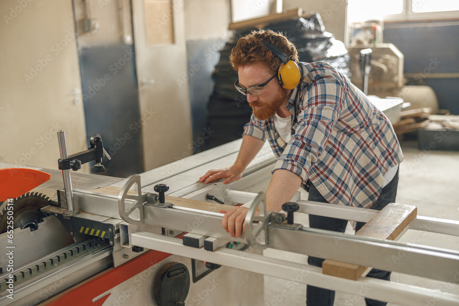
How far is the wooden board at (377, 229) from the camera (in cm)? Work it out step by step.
Endpoints: (334, 276), (413, 205)
Real size: about 30.0 cm
Apparent size = sqrt((413 - 334)^2 + (276 - 205)^2) = 106 px
Focal length: about 400 px
Depth = focal length * real size / apparent size = 400 * 30.0 / 106 = 113.2 cm
